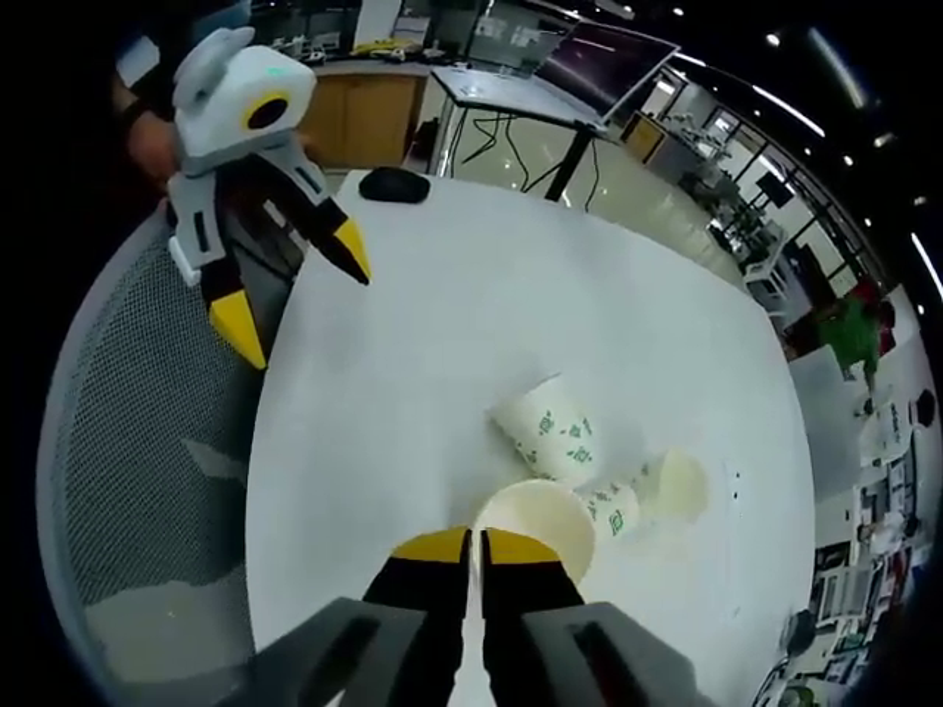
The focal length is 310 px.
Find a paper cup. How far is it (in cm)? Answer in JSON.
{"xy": [551, 433], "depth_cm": 21.4}
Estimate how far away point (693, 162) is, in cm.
254.6
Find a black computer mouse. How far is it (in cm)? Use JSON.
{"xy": [398, 184], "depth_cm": 34.9}
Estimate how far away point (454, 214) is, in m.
0.381
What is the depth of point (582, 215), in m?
0.470
